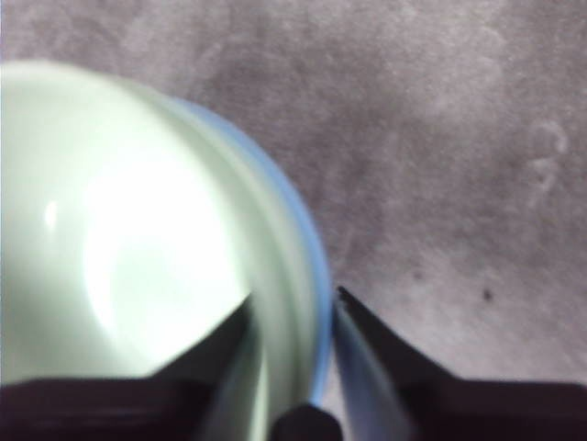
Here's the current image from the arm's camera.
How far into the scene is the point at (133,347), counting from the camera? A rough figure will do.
17 cm
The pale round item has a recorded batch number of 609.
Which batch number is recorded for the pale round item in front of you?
The pale round item's recorded batch number is 609.
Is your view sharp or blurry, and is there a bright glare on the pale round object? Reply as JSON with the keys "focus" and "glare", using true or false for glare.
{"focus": "blurry", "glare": true}
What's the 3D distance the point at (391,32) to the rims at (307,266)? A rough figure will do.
9 cm
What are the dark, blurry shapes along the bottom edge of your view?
My gripper's fingers
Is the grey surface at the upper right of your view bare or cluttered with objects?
The grey surface at the upper right is bare.
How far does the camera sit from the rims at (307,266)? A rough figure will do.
14 cm
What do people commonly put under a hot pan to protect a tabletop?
A trivet
